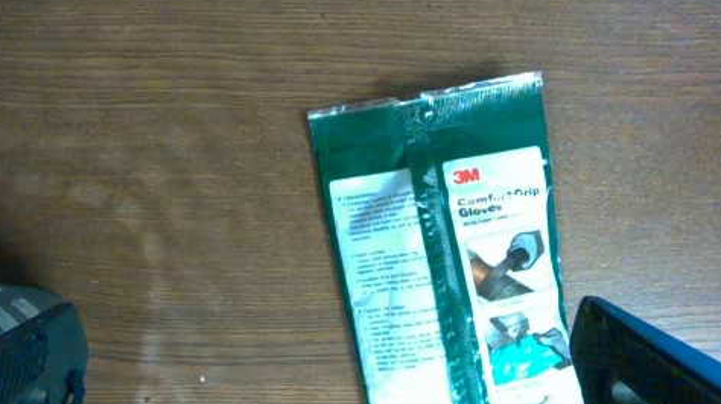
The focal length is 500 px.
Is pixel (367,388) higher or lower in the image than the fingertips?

lower

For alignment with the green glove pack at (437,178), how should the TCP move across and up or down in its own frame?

6.4 centimetres right / 7.2 centimetres down

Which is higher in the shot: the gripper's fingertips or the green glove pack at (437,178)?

the green glove pack at (437,178)

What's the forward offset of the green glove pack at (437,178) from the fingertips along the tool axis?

19.1 centimetres

